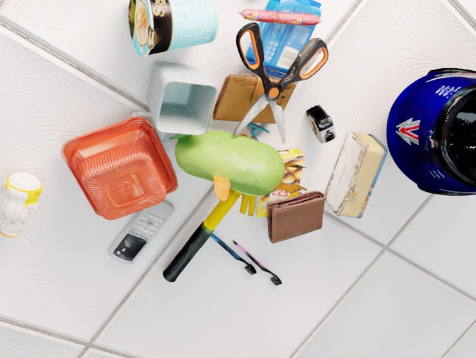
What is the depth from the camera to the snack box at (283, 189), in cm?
119.1
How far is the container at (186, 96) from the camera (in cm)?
98.1
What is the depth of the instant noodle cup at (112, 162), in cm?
102.0
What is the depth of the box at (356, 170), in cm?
121.6
